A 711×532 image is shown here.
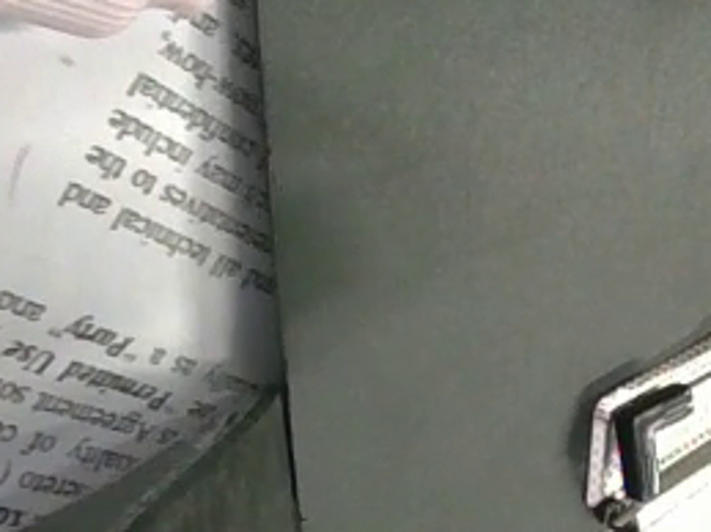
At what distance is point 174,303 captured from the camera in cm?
13.8

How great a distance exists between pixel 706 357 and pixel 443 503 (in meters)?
0.062

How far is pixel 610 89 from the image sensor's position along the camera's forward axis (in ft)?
0.543

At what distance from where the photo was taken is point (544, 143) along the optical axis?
161mm

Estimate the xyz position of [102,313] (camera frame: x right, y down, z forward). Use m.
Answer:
(-0.026, 0.005, 0.133)

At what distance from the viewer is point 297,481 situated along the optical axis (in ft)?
0.508

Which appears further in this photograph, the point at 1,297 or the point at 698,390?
the point at 698,390

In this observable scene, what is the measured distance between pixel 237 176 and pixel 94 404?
0.096 ft

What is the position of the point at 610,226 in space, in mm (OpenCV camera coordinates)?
(39, -6, 177)

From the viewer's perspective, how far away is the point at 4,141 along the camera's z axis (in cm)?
11.9

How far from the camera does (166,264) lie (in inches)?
5.33

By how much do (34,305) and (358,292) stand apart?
0.129 feet

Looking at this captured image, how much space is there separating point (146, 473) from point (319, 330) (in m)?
0.037

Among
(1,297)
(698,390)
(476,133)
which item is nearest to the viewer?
(1,297)

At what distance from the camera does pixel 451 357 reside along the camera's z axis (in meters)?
0.164

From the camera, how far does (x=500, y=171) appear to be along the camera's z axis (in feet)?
0.516

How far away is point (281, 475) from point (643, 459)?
0.076 meters

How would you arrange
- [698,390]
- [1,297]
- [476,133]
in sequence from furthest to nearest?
[698,390]
[476,133]
[1,297]

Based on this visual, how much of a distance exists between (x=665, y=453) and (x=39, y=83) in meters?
0.131

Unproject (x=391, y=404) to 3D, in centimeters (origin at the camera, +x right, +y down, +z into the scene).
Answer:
(0.5, 1.8, 16.0)

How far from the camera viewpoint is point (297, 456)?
153mm

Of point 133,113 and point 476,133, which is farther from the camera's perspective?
point 476,133
